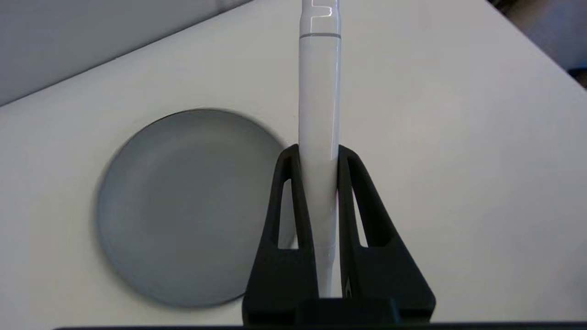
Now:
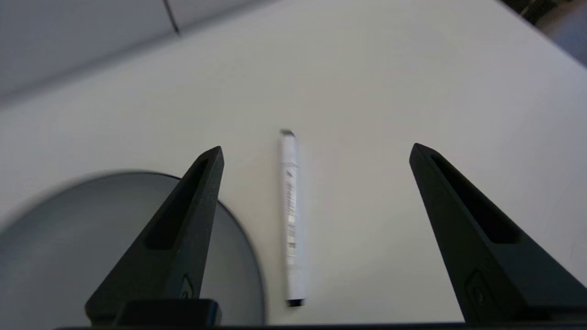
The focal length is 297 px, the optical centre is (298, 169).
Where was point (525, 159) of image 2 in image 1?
[476, 106]
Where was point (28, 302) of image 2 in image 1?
[144, 193]
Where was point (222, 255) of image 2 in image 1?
[267, 165]
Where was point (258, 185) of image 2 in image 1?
[287, 123]
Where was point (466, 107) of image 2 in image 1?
[437, 68]
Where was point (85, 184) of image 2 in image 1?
[170, 119]
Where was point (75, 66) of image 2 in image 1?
[145, 37]
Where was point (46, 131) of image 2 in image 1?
[130, 85]
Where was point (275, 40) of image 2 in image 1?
[294, 17]
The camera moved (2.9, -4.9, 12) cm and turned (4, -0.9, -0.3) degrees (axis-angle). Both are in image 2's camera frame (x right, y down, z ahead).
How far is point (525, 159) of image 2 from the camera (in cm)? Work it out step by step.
Same point in image 1: (476, 106)
Lens distortion: small
Corrected for the turn = (476, 106) rotated by (-4, 0.9, 0.3) degrees = (480, 128)
Parallax in x = 480 - 525 = -45 px
Pixels from centre = 480 - 298 = 182 px
Depth = (focal length · move right - pixels from centre · move ahead) / parallax = (297 · 2.9 - 182 · 12) / (-45) = (861.3 - 2184) / (-45) = -1322.7 / (-45) = 29.4 cm
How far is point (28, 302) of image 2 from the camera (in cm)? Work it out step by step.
Same point in image 1: (144, 193)
Lens distortion: small
Corrected for the turn = (144, 193) rotated by (-4, 0.9, 0.3) degrees = (148, 213)
Parallax in x = 148 - 28 = 120 px
Pixels from centre = 148 - 298 = -150 px
Depth = (focal length · move right - pixels from centre · move ahead) / parallax = (297 · 2.9 - (-150) · 12) / 120 = (861.3 - (-1800)) / 120 = 2661.3 / 120 = 22.2 cm
